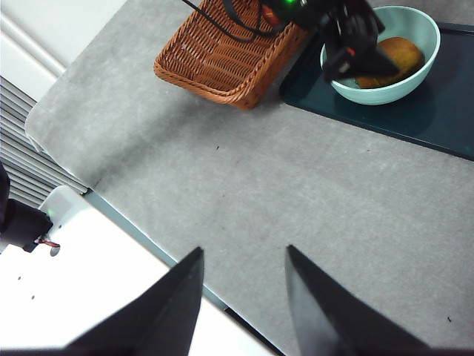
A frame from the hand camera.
left/right distance from the fingertips to the mint-green bowl at pixel 404,21
A rough figure will do. 18 cm to the right
Going by the picture from the wrist, should the gripper shift up or shift down to point at the mint-green bowl at pixel 404,21? Up
Say the depth of the mint-green bowl at pixel 404,21. A rough figure will do. 37 cm
